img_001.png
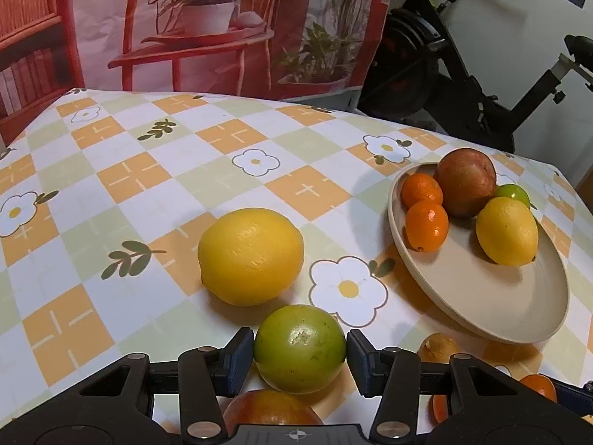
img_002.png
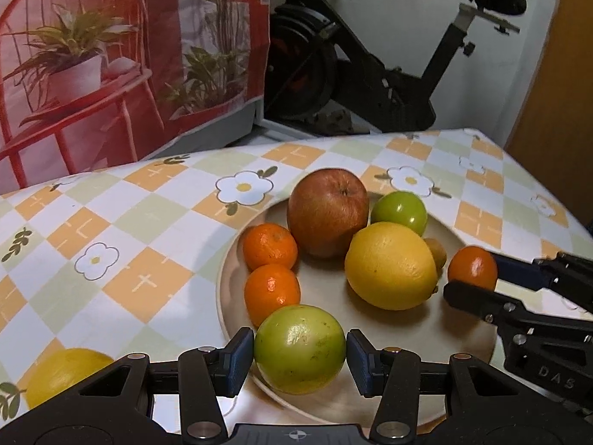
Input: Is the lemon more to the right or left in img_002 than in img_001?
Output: right
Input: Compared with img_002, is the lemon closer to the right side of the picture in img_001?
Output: no
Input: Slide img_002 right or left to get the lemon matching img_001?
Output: left
